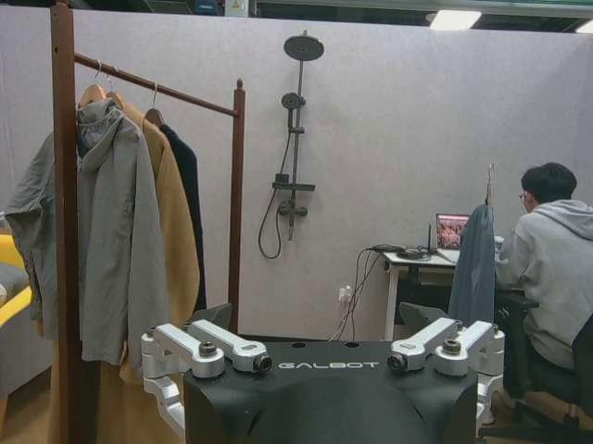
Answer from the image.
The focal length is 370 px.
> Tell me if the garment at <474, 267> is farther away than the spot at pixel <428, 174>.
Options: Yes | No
No
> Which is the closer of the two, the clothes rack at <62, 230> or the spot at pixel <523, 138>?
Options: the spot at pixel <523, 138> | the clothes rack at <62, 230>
the clothes rack at <62, 230>
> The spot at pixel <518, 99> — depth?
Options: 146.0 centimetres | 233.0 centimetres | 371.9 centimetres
233.0 centimetres
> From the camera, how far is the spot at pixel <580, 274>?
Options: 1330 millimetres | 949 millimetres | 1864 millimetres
1330 millimetres
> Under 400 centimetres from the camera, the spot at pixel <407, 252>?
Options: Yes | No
Yes
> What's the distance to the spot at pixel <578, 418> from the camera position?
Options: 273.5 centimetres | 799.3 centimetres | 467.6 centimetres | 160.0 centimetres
160.0 centimetres
